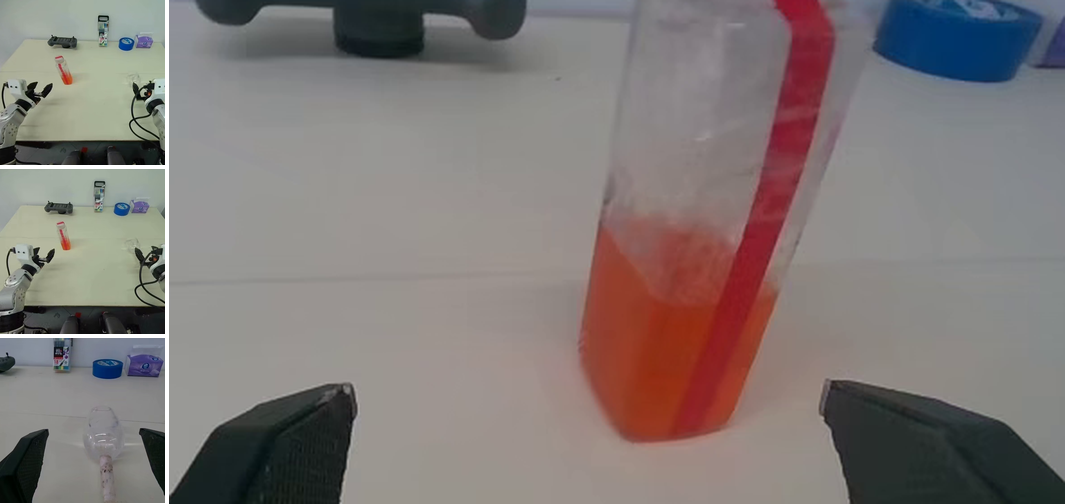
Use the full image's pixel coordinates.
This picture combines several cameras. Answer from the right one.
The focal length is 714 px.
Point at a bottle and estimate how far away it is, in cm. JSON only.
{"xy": [724, 214], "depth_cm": 18.4}
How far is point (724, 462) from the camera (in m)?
0.23
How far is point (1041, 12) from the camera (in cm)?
63.0
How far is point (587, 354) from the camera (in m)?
0.25
